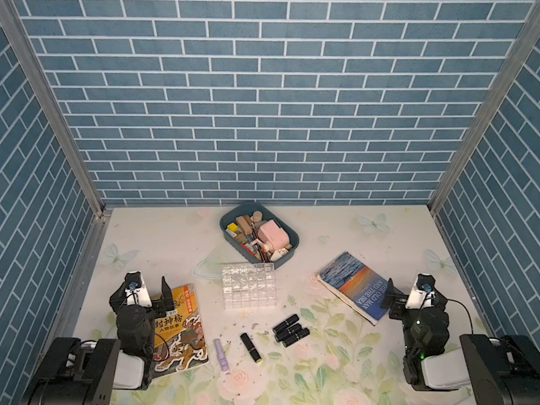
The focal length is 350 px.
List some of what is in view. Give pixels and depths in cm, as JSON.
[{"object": "black lipstick gold band", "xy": [255, 354], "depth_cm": 89.1}, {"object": "pink compact in bin", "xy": [270, 232], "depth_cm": 106.8}, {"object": "teal plastic storage bin", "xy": [254, 231], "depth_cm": 111.9}]
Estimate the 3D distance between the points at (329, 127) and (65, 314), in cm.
93.8
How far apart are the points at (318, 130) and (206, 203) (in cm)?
46.8
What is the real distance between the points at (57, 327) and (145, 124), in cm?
63.0
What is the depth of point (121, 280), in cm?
105.6
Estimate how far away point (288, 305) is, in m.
0.994
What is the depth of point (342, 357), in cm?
90.0
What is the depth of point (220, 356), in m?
0.886
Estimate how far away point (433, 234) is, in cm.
117.9
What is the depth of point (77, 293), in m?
1.048
